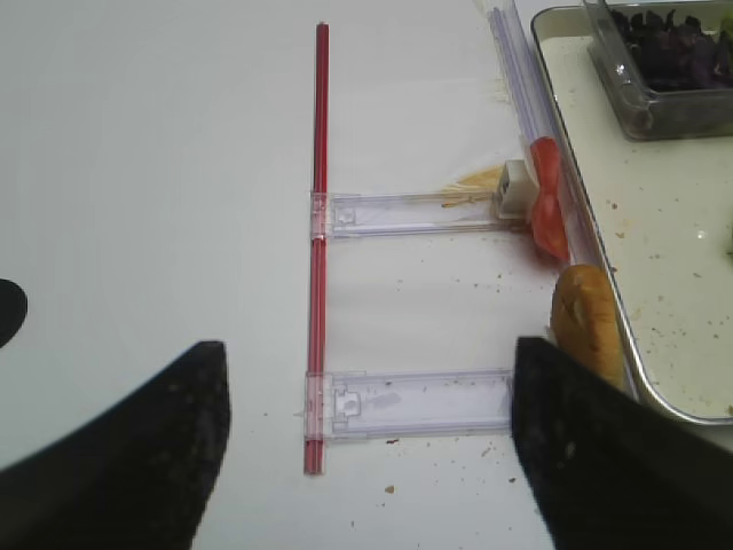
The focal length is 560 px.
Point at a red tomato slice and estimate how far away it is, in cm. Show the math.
Location: (548, 228)
Edge pixels: (541, 138), (551, 253)
Size in pixels = √((551 - 541)² + (253 - 138)²) = 115 px
Physical size ≈ 7.9 cm
Depth = focal length × physical size / size in pixels = 560 × 7.9 / 115 = 38.5 cm
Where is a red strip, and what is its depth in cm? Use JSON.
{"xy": [316, 338], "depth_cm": 35.7}
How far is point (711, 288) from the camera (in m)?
0.365
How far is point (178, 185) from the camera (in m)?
0.432
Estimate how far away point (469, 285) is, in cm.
37.5
